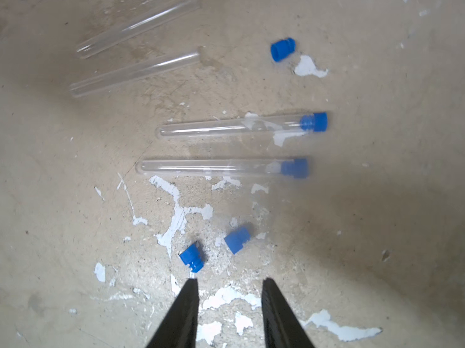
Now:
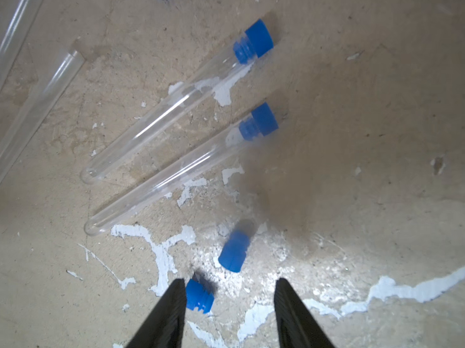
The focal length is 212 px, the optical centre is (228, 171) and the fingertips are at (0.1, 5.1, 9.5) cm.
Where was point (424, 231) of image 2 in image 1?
[361, 292]
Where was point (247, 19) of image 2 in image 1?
[315, 106]
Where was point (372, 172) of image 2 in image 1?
[347, 238]
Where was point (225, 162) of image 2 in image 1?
[259, 179]
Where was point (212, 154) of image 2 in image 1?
[253, 169]
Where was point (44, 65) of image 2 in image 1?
[169, 45]
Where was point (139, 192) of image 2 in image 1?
[188, 164]
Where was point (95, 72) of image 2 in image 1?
[203, 72]
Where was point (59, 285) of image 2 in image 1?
[80, 194]
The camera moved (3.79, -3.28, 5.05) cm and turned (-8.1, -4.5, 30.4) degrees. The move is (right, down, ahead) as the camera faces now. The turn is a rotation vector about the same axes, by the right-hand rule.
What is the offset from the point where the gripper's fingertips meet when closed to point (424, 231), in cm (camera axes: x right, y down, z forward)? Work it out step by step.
Same point in image 1: (361, 292)
Lens distortion: small, but non-square pixels can throw off triangulation
Depth ~ 11.6 cm
Right of the camera ~ 10.8 cm
Down from the camera ~ 3.1 cm
Offset = (right, down, depth) - fingertips = (10.8, 3.1, 11.6) - (0.1, 5.1, 9.5) = (10.7, -2.0, 2.1) cm
Between the fingers? no
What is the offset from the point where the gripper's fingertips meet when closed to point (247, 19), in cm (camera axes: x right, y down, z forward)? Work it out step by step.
Same point in image 1: (315, 106)
Lens distortion: small, but non-square pixels can throw off triangulation
Depth ~ 13.0 cm
Right of the camera ~ 1.2 cm
Down from the camera ~ -8.7 cm
Offset = (right, down, depth) - fingertips = (1.2, -8.7, 13.0) - (0.1, 5.1, 9.5) = (1.1, -13.8, 3.5) cm
Between the fingers? no
